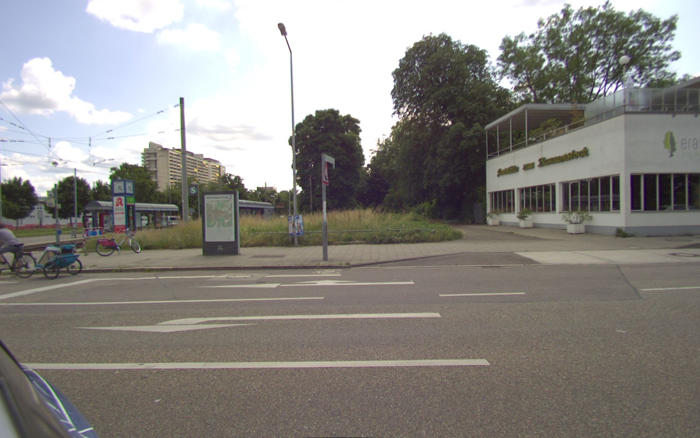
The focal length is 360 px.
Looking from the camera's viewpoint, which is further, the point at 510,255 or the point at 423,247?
the point at 423,247

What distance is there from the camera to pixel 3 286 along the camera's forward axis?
965cm

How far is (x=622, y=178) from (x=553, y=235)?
145 inches

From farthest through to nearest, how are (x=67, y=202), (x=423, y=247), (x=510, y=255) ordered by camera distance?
(x=67, y=202)
(x=423, y=247)
(x=510, y=255)

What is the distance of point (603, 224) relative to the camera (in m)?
15.9

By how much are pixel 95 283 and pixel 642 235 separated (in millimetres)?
19457

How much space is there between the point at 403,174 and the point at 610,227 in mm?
22070

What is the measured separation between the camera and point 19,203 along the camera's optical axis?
6357 centimetres

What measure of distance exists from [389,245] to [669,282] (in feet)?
31.0

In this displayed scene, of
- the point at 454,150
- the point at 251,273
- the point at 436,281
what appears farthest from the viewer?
the point at 454,150

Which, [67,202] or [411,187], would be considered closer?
[411,187]

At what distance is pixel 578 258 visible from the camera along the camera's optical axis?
10.8 m

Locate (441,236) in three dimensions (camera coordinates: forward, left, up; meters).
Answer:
(15.69, -4.19, -0.80)

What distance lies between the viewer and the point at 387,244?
15.6 m

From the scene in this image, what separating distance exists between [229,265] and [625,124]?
16326mm

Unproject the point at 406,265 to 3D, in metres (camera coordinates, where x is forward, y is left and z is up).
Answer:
(11.06, -1.89, -1.40)

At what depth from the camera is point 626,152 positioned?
583 inches

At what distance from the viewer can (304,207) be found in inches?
2460

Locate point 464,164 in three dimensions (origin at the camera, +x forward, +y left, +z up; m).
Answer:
(29.20, -9.60, 4.12)

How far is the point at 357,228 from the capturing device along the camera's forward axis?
1744cm

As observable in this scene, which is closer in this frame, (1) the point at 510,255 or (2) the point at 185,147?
(1) the point at 510,255

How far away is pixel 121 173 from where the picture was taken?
259ft

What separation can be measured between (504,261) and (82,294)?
1085 centimetres
